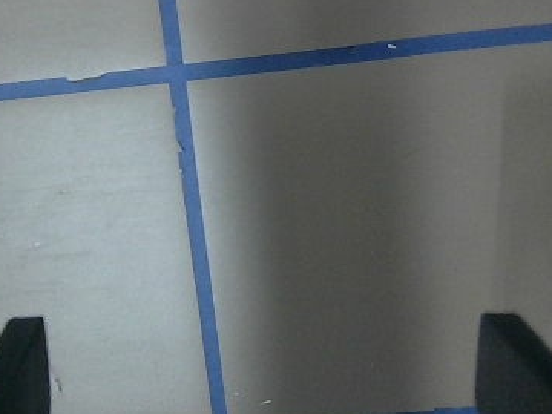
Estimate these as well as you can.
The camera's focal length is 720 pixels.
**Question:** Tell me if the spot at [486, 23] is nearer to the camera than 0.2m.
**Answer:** no

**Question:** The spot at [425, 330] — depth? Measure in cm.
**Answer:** 46.3cm

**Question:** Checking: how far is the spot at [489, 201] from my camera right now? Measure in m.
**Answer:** 0.437m

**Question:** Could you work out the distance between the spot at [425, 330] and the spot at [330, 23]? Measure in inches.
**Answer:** 7.8in

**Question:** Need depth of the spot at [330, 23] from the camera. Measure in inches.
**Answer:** 15.7in

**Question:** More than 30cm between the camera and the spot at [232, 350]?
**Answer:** yes

